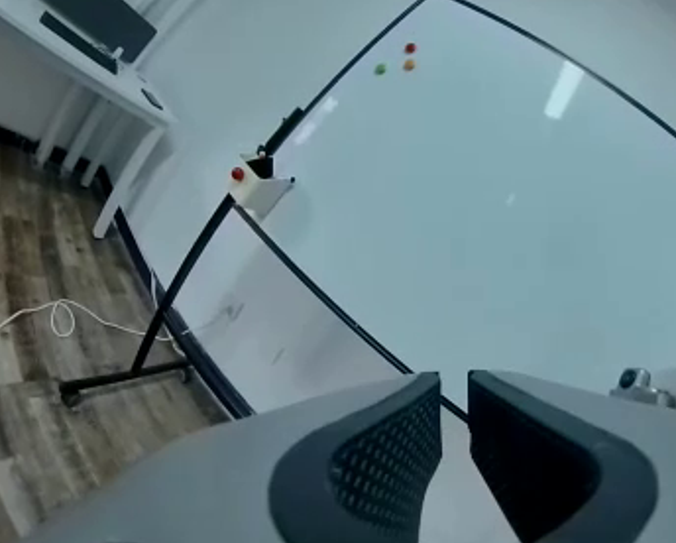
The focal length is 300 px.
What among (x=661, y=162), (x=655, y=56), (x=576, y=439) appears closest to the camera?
(x=576, y=439)

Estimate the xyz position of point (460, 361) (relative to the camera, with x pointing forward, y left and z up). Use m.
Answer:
(0.604, -0.254, -0.203)

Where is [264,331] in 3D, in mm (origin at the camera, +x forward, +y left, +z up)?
(1271, 302, -241)

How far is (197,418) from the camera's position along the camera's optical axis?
1.253 meters

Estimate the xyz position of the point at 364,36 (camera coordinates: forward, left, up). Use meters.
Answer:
(1.156, -0.045, 1.079)

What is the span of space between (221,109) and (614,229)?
69.75 inches

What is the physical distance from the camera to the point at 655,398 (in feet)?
0.390

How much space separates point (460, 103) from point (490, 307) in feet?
1.652

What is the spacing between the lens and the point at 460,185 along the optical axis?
607 mm

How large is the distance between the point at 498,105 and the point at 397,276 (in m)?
0.485

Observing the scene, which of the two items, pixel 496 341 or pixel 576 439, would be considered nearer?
pixel 576 439

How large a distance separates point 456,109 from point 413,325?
533 millimetres

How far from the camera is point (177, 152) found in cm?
159.6

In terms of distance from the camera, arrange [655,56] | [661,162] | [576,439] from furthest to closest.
[655,56] > [661,162] > [576,439]

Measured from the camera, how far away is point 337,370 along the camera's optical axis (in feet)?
3.700

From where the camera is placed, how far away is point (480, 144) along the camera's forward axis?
588 millimetres

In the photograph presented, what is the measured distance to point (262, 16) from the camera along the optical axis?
57.66 inches

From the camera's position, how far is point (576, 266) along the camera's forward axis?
492 mm

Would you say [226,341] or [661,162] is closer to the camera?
[661,162]

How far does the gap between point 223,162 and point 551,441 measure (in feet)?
5.255

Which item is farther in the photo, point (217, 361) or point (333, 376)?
point (217, 361)

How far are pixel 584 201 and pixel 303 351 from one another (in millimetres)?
1070

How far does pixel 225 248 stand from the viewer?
54.52 inches
